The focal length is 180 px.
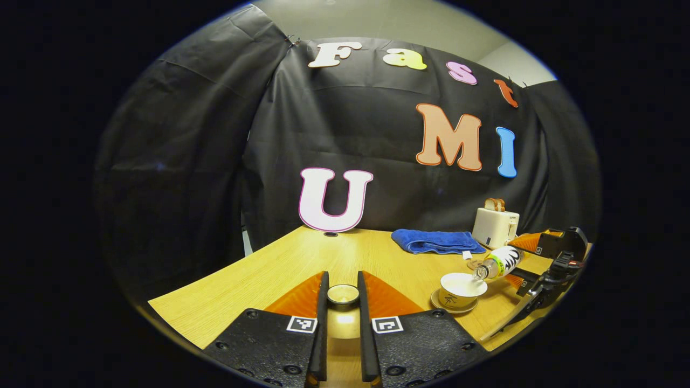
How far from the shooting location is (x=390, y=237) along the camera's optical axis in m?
0.661

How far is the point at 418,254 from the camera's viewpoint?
0.471m

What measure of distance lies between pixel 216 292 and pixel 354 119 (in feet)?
2.738

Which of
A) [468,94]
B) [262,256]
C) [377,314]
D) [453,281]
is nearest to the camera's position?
[377,314]

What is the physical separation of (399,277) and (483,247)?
0.497 metres

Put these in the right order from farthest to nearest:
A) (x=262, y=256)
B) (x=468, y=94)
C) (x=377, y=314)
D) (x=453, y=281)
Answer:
(x=468, y=94) → (x=262, y=256) → (x=453, y=281) → (x=377, y=314)

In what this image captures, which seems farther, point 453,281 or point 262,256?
point 262,256

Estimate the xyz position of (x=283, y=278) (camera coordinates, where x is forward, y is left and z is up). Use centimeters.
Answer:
(26.9, 11.1, -17.1)

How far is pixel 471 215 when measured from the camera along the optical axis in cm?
69.2

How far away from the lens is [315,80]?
0.733 meters

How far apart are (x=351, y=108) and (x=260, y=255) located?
0.765 meters

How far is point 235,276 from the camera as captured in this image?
0.232m

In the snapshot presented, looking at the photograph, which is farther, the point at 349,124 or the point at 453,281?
the point at 349,124

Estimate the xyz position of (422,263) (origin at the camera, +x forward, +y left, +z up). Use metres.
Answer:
(0.405, -0.213, -0.206)

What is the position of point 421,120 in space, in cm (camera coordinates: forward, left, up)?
(66.3, -35.5, 39.7)

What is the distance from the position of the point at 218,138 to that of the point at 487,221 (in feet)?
3.745

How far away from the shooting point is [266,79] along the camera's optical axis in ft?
2.084

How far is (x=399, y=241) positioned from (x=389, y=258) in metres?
0.146

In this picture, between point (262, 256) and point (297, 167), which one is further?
point (297, 167)

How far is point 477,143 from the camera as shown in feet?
2.094

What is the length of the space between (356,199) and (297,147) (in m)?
0.380

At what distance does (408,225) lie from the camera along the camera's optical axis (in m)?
0.746

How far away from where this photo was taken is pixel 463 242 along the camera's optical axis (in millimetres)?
505
